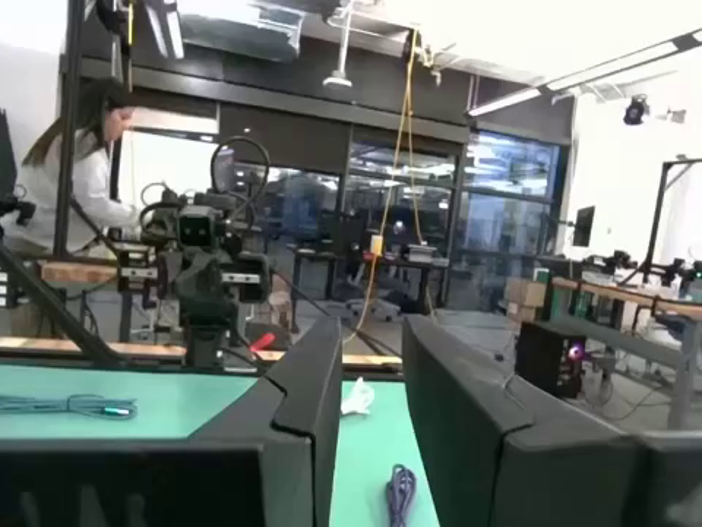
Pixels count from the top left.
Q: The spot at pixel [626, 173] — depth?
A: approximately 4.73 m
Q: Nearer to camera: the spot at pixel [15, 28], or the spot at pixel [76, 289]?
A: the spot at pixel [76, 289]
Q: how far apart the spot at pixel [76, 289] and the spot at pixel [420, 476]
A: approximately 1.58 m
